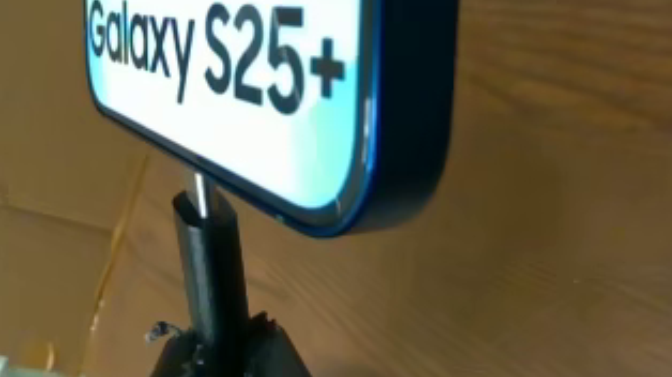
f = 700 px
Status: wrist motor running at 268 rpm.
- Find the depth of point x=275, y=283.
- roughly 23.7in
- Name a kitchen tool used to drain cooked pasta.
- A colander
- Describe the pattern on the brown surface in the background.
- Streaky wood-like grain
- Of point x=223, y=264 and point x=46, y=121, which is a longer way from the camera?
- point x=46, y=121
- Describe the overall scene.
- A dark-edged device with a bright white and pale blue face is tilted across the upper part of the view. A black piece with a thin metal tip reaches up to its lower edge. Behind them is a brown surface with a wood-like grain.
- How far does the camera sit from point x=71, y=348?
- roughly 37.3in
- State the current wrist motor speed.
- 268 rpm
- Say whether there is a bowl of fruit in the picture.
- No, there isn't.
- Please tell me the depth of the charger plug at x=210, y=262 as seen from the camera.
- roughly 3.4in
